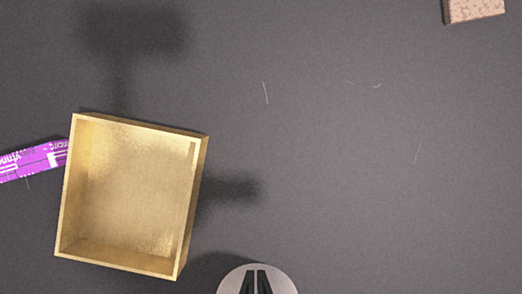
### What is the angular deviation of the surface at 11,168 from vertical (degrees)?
90

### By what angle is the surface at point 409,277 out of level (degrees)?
0

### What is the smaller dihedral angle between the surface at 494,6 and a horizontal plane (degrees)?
0

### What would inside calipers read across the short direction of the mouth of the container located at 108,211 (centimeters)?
8.5

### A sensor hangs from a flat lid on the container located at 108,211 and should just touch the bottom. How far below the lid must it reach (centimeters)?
2.7

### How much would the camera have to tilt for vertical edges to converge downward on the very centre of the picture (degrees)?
7

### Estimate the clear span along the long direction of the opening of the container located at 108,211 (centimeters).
10.0

